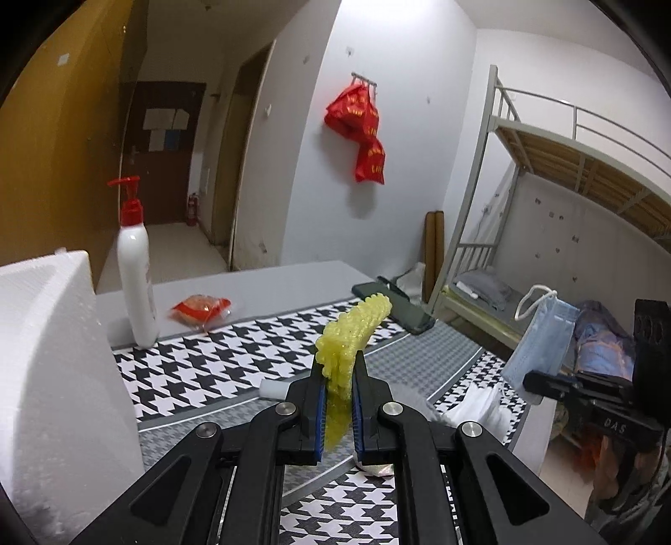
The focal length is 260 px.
sensor-to-point at column 168, row 449 distance	0.16 m
the point at column 183, row 163 depth (from camera)	2.73 m
the point at column 550, row 270 camera distance	1.55 m
the point at column 164, row 188 depth from viewpoint	2.72 m
